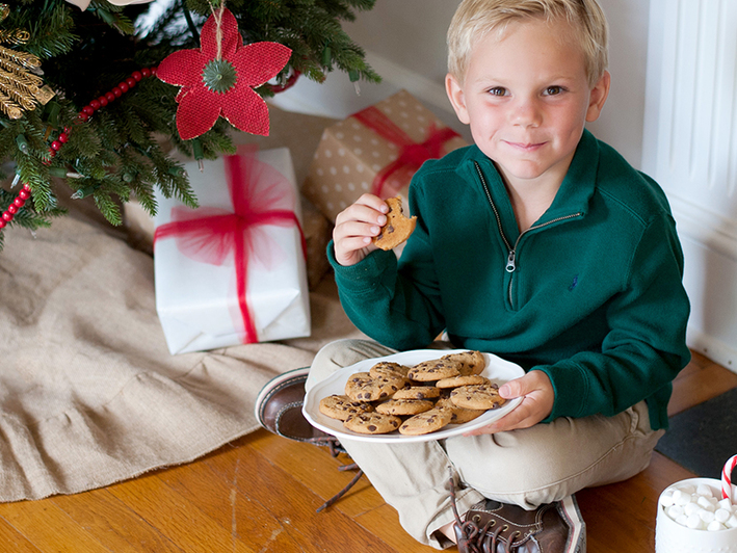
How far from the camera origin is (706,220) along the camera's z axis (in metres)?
1.66

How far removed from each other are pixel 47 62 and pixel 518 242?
2.41ft

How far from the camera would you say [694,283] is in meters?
1.73

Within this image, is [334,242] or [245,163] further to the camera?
[245,163]

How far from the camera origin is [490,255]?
1.38 metres

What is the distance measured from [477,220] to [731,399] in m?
0.53

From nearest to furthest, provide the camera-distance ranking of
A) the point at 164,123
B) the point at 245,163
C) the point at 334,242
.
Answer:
the point at 334,242 → the point at 164,123 → the point at 245,163

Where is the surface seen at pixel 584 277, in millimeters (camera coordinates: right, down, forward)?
(255, 0, 1327)

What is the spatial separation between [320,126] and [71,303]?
2.31 feet

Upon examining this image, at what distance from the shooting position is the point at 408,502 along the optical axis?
1.38m

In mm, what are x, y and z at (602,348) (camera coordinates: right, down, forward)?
(280, 86, 1353)

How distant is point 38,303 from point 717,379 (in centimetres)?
110

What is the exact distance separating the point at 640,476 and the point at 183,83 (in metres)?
0.79

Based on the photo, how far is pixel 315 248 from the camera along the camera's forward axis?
1.96m

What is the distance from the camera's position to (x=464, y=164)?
4.49 feet

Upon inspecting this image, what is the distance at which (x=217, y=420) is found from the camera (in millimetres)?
1599

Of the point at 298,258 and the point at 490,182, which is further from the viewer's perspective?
the point at 298,258

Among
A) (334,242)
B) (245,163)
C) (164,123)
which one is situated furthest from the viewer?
(245,163)

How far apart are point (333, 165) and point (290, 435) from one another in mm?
601

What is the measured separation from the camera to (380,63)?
2.43 meters

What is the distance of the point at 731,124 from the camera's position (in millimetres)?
1581

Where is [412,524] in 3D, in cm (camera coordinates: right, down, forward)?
(5, 30, 138)

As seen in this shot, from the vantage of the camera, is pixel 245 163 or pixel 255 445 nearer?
pixel 255 445
